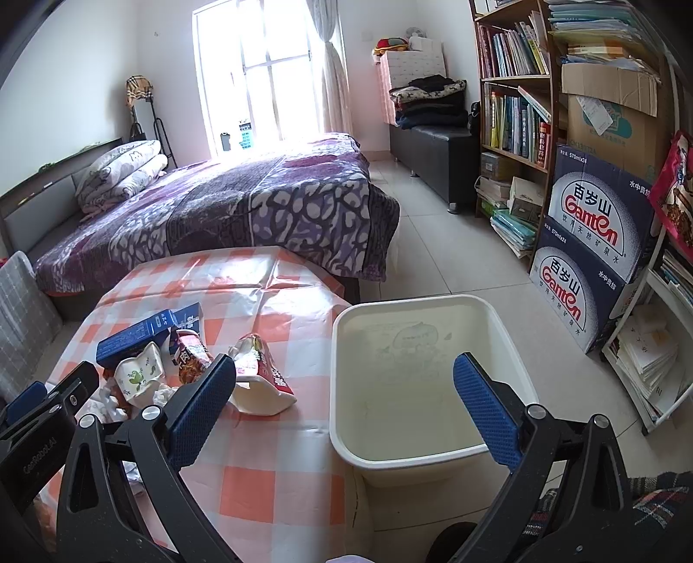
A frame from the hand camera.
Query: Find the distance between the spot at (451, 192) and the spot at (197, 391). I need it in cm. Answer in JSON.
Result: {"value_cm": 127.6}
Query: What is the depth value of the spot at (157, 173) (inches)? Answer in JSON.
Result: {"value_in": 61.5}
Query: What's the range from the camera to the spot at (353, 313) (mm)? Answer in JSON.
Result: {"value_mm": 366}
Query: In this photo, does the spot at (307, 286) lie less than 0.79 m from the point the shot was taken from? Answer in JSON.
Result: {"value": true}
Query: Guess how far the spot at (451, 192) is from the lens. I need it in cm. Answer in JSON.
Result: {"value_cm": 113.7}
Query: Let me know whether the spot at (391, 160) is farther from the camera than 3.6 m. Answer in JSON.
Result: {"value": false}
